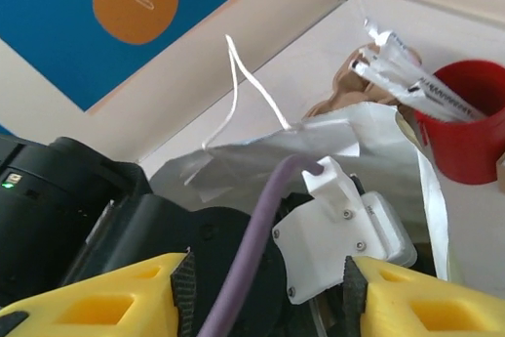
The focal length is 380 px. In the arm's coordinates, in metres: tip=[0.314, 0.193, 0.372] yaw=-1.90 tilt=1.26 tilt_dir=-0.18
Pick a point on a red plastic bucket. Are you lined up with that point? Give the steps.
Red plastic bucket: pixel (468, 148)
Where the gripper would land, going straight down: below the picture
Error right in the picture ≈ 0.104 m
Error up in the picture ≈ 0.232 m
Picture right, in the arm's axes = (cos(yaw), sin(yaw)) = (cos(-1.90), sin(-1.90)) = (-0.323, -0.946)
Picture up, in the arm's axes = (-sin(yaw), cos(yaw)) = (0.946, -0.323)
Move = error right · picture right + error up · picture up = 0.104 · (-0.323, -0.946) + 0.232 · (0.946, -0.323) = (0.186, -0.173) m
New position = tip + move = (0.314, 0.193) + (0.186, -0.173) = (0.500, 0.020) m
Distance to move = √(0.186² + (-0.173)²) = 0.254 m
Lined up (within 0.02 m)? 0.254 ≥ 0.02, so no
